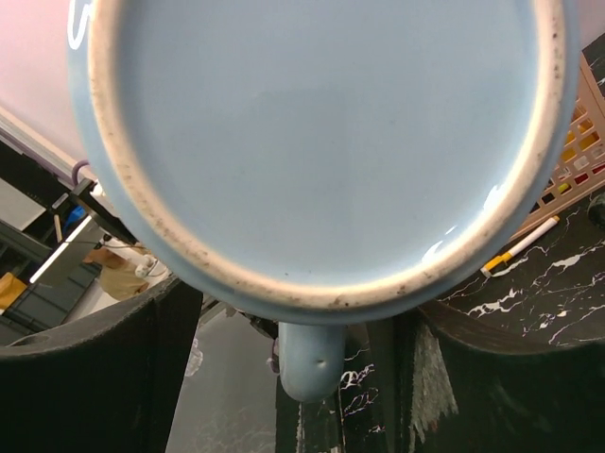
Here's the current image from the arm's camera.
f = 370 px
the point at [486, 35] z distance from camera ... 72 mm
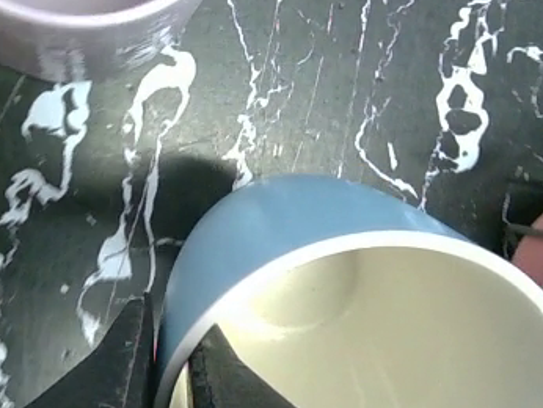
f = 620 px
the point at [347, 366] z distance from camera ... 181 mm
